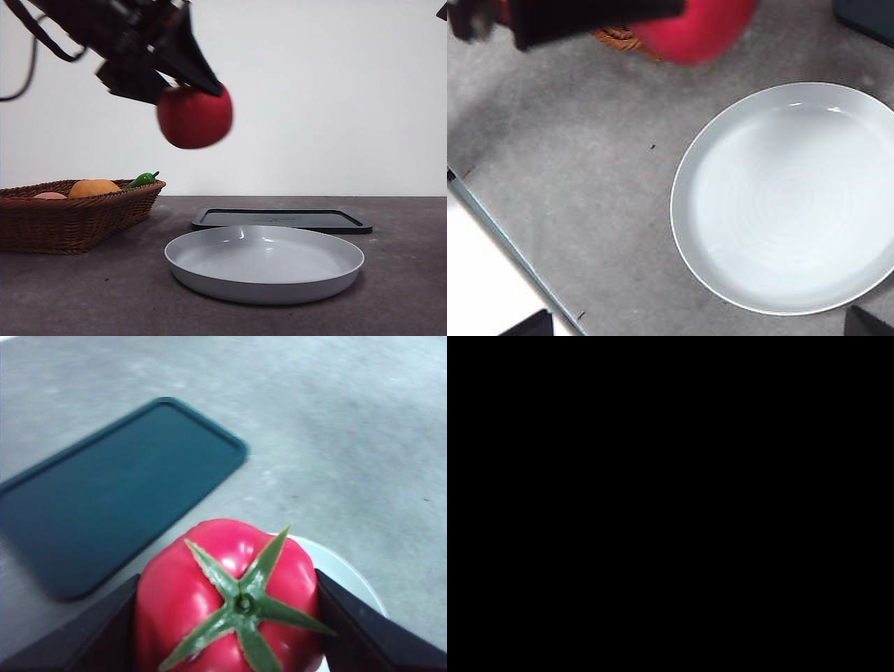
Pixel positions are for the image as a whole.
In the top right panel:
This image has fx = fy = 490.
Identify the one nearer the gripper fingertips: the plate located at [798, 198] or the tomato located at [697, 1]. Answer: tomato
